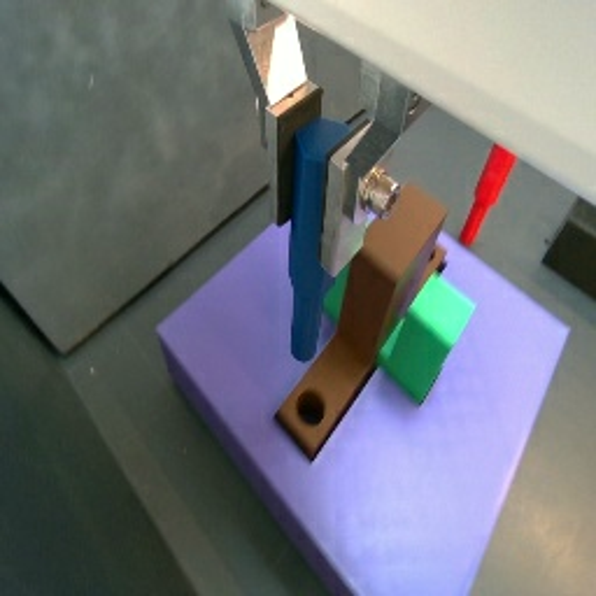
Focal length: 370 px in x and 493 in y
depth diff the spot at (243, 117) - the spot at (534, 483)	0.121 m
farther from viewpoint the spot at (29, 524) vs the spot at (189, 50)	the spot at (189, 50)
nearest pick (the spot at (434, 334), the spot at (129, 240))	the spot at (434, 334)
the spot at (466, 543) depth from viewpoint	0.210 m
